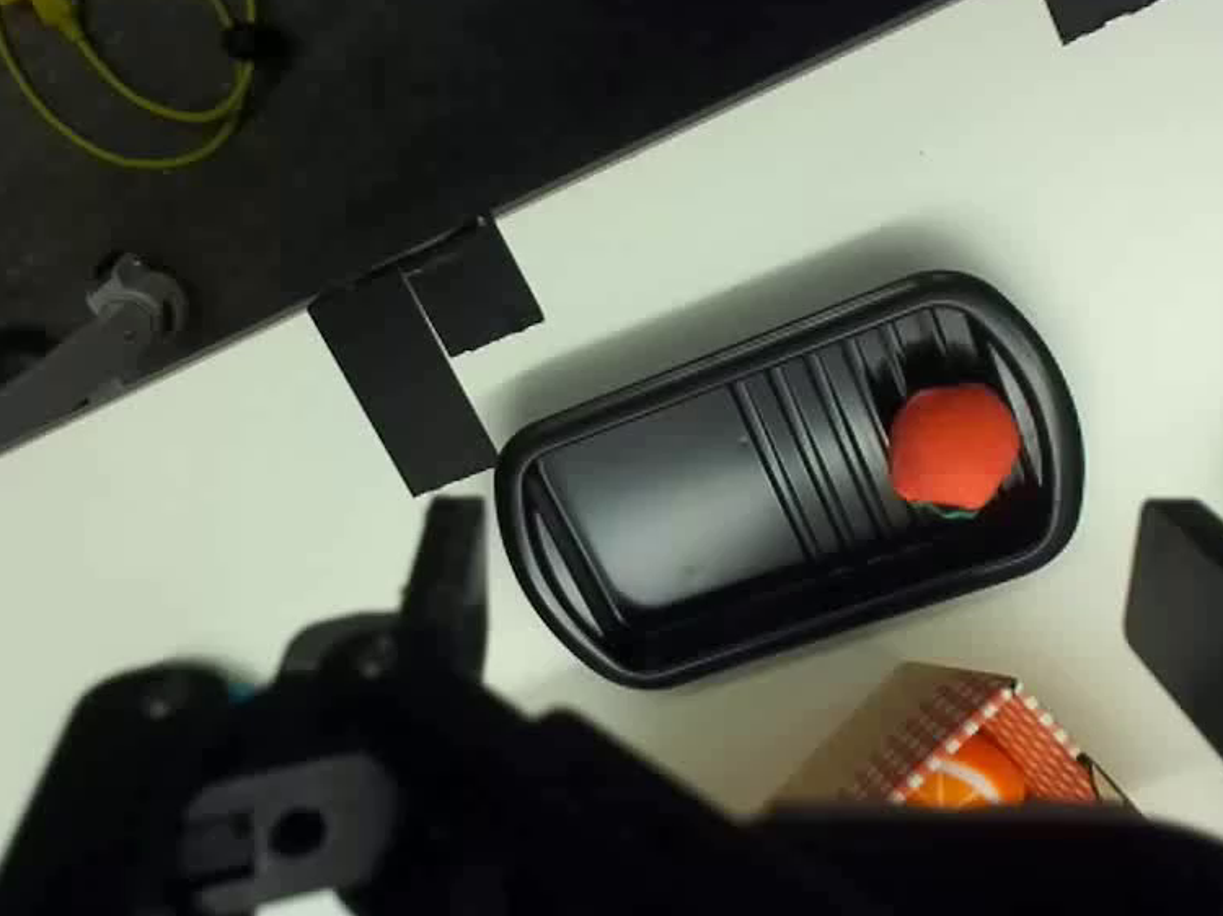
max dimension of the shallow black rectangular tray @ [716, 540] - 0.261 m
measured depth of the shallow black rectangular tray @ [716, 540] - 0.584 m
